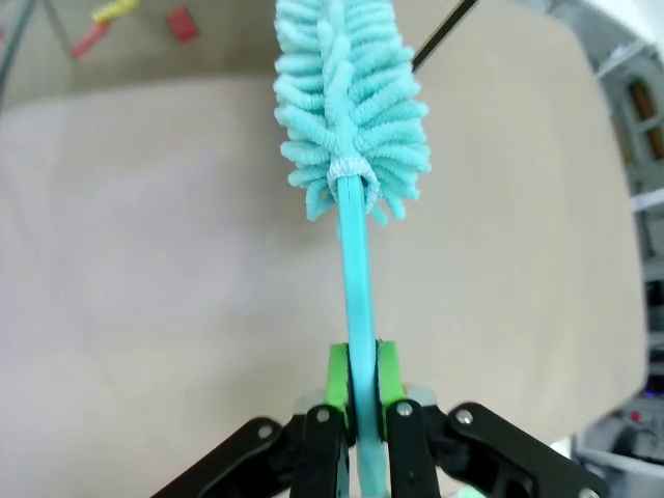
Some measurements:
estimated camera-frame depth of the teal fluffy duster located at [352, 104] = 5.5 inches
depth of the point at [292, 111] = 5.5 inches
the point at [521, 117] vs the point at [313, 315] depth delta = 3.8 inches
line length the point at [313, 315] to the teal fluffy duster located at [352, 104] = 7.5 inches
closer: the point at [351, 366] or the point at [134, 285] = the point at [351, 366]
